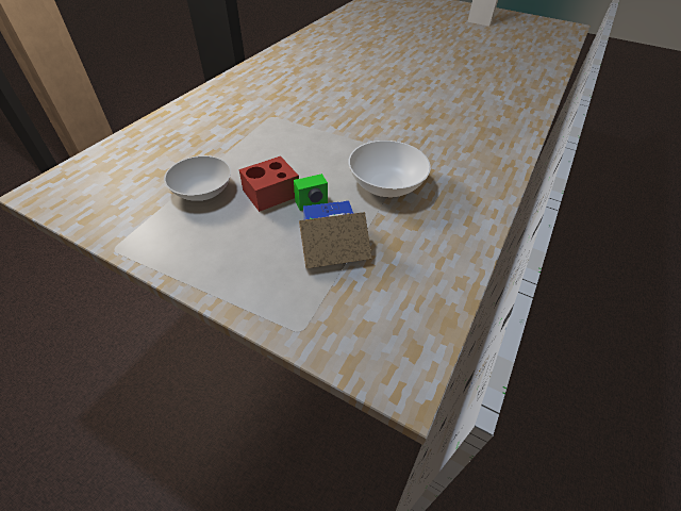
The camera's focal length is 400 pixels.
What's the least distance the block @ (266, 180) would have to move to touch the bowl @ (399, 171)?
10.8 cm
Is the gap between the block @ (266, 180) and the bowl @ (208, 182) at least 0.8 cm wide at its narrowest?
yes
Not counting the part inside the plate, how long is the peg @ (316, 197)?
1.2 cm
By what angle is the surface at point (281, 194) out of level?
90 degrees
